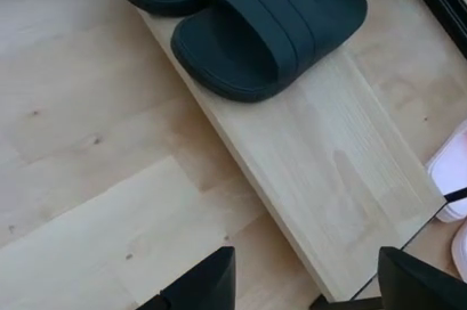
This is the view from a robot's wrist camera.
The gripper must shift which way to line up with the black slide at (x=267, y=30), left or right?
Left, I think.
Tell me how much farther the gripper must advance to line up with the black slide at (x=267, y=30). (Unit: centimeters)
About 23.8 centimeters.
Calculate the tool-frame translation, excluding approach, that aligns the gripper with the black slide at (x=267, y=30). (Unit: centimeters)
Go 1.7 centimeters to the left and 8.1 centimeters up.
